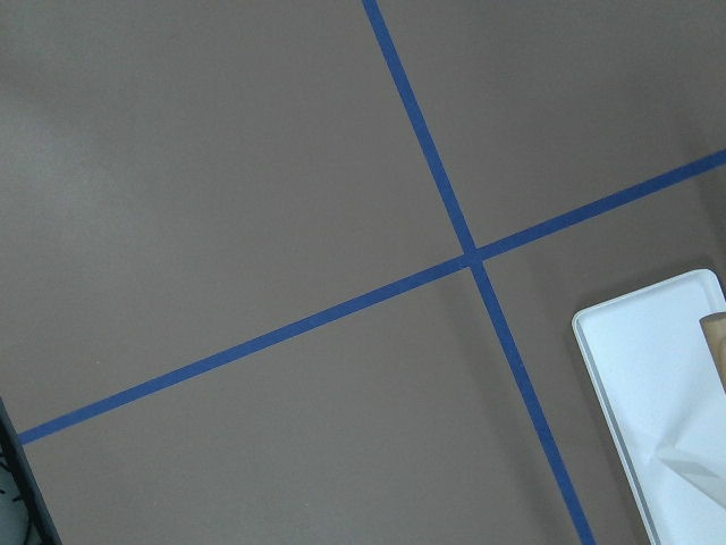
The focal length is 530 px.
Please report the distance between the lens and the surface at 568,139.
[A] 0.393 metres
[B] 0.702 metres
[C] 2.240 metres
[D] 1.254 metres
A
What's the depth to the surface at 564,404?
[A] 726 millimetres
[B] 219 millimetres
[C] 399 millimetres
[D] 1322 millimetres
C
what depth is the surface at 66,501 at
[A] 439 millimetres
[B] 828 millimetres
A
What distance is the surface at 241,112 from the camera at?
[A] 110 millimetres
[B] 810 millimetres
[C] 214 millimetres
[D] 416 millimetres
D
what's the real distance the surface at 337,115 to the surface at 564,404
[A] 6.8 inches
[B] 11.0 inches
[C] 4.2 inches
B
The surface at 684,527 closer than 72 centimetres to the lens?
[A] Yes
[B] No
A
